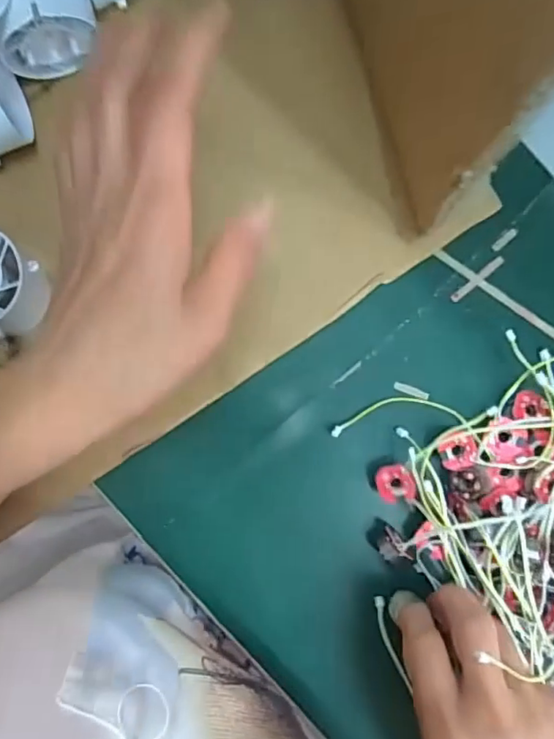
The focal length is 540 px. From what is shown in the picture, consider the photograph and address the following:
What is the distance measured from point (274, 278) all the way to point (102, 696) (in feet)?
0.679

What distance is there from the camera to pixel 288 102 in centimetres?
28.9

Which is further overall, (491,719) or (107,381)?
(491,719)

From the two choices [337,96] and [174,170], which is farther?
[337,96]

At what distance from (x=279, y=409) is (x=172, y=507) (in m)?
0.081

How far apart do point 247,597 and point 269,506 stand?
2.17 inches

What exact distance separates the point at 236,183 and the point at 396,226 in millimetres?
85

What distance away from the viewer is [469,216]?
0.299 meters

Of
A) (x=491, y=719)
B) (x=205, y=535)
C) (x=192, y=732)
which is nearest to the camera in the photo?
(x=192, y=732)

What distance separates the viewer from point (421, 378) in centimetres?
30.2

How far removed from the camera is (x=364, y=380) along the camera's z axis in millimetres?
299

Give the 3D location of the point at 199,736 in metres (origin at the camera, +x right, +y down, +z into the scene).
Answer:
(-0.027, 0.129, 0.175)

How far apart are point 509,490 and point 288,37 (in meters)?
0.260

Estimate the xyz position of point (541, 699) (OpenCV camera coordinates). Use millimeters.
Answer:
(114, 145, 234)

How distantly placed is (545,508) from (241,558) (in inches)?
6.25

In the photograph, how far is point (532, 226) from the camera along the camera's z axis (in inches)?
12.02

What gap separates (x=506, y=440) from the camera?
0.967ft

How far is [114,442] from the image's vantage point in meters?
0.273

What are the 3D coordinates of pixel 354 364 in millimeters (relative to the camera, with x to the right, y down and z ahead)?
(41, -2, 298)

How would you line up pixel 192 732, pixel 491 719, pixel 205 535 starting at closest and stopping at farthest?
pixel 192 732 → pixel 491 719 → pixel 205 535

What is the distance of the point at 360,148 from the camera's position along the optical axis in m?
0.294

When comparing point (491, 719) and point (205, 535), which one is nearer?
point (491, 719)

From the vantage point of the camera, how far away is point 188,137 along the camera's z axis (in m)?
0.179
